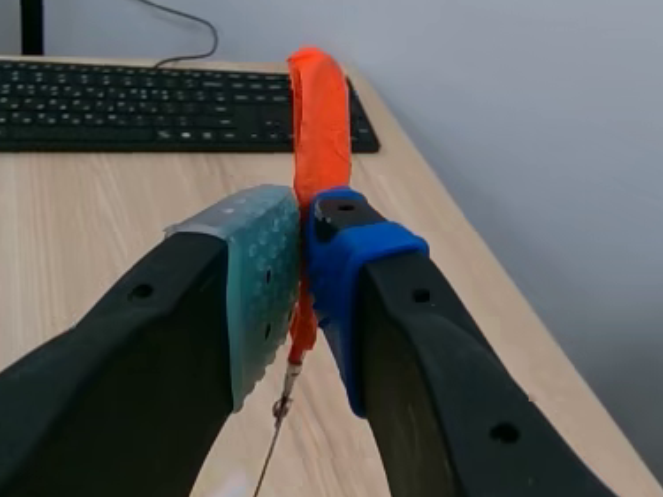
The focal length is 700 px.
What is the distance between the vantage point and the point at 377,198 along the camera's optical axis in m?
0.64

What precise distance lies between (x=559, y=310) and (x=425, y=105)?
328 millimetres

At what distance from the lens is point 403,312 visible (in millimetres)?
87

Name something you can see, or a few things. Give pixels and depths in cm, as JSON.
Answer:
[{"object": "keyboard", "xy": [114, 103], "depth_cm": 62.4}]

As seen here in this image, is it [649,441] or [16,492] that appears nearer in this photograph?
[16,492]

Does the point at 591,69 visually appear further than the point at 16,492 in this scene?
Yes

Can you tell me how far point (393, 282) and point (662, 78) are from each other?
0.70 m

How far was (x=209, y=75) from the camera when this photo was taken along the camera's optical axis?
68.9 centimetres

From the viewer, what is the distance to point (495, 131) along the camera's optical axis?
30.92 inches

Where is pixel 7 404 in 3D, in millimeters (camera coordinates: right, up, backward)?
(-31, -15, -69)

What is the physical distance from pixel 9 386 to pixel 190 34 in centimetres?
85.0

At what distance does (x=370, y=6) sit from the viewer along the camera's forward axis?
0.76m

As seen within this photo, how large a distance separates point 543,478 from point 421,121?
0.77 meters

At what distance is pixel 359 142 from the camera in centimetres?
68.1

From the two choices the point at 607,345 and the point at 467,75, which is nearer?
the point at 467,75

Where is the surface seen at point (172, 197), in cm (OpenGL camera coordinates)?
(-13.0, 4.3, -57.6)

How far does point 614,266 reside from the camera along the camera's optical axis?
83.2 centimetres

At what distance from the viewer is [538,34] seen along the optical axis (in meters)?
0.70
